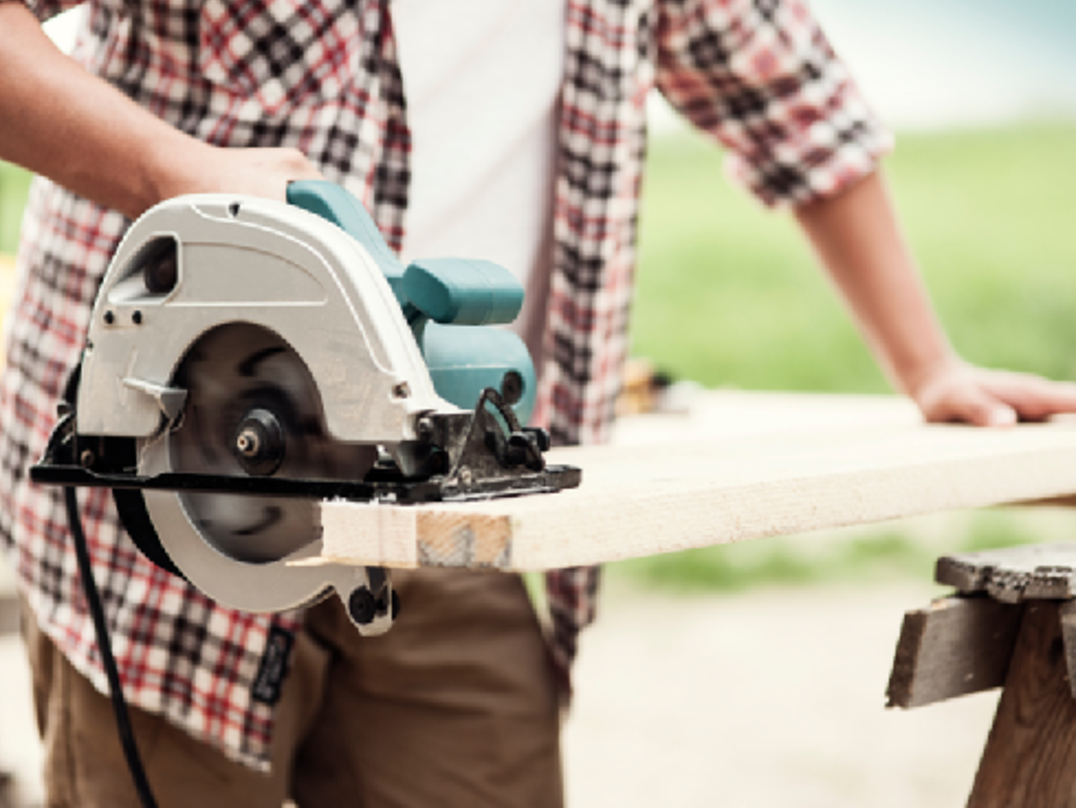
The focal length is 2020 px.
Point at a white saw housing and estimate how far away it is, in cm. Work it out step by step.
Location: (267, 296)
Opposite edges: (100, 300), (412, 335)
Span in pixels = √((412 − 100)² + (335 − 300)²) = 314 px
Physical span ≈ 17.6 cm
Depth = focal length × physical span ÷ span in pixels = 2020 × 17.6 ÷ 314 = 113.2 cm
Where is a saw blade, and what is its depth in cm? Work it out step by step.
Location: (221, 443)
Opposite edges: (234, 324), (273, 560)
Span in pixels = √((273 − 234)² + (560 − 324)²) = 239 px
Physical span ≈ 13.9 cm
Depth = focal length × physical span ÷ span in pixels = 2020 × 13.9 ÷ 239 = 117.5 cm
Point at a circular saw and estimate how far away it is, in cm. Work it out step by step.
Location: (291, 392)
Opposite edges: (62, 406), (533, 384)
Span in pixels = √((533 − 62)² + (406 − 384)²) = 472 px
Physical span ≈ 26.9 cm
Depth = focal length × physical span ÷ span in pixels = 2020 × 26.9 ÷ 472 = 115.1 cm
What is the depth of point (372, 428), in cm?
109.7
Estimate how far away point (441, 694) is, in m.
1.720
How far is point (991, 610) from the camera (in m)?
1.539
